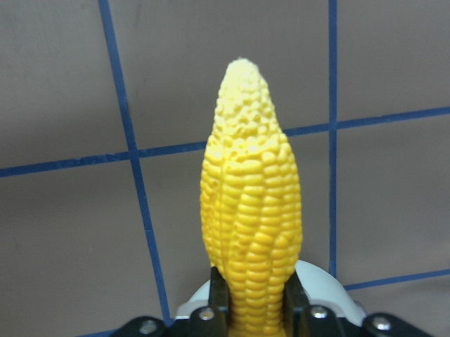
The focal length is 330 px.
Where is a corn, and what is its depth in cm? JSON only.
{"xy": [250, 206], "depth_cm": 12.5}
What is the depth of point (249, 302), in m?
0.132
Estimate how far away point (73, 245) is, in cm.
39.1
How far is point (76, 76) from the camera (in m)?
0.336
